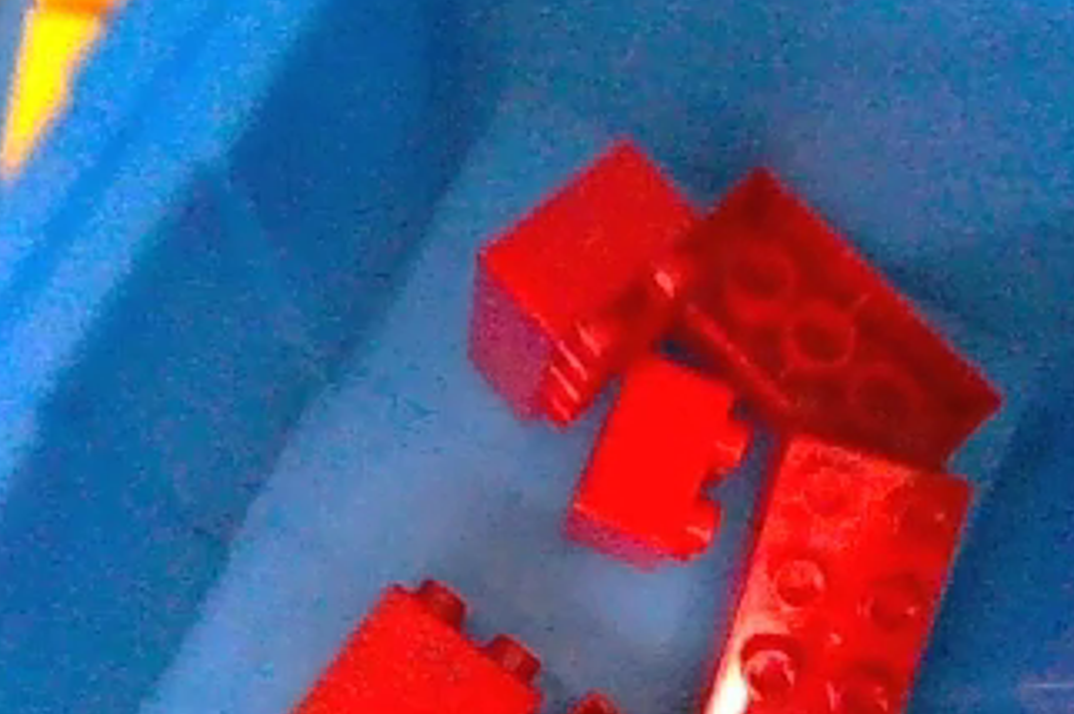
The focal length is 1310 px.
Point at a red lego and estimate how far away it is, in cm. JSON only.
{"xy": [858, 532], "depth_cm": 22.7}
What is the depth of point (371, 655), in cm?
21.6
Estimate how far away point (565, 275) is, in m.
0.21
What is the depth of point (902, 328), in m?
0.24
